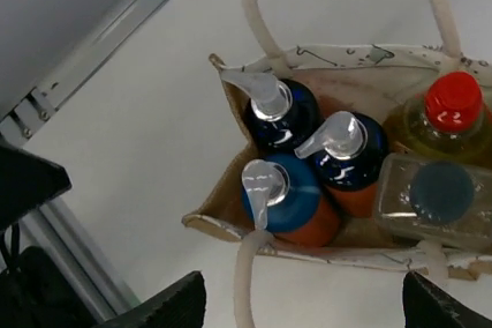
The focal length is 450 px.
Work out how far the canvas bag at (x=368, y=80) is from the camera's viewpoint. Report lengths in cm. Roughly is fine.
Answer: 34
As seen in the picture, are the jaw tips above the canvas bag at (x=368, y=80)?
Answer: No
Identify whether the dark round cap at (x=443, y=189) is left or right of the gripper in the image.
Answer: right
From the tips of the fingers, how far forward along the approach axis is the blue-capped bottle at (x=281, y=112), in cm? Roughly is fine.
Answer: 16
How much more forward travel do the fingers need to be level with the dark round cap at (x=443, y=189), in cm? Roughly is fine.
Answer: 9
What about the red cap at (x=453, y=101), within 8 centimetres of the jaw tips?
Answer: No
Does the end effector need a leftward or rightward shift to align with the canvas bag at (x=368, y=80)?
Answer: right
